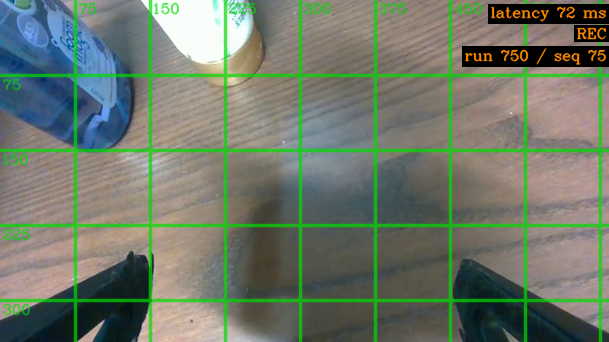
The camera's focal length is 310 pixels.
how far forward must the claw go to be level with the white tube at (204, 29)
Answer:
9.6 cm.
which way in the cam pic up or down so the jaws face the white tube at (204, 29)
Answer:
Up.
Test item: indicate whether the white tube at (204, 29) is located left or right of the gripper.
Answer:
Left.
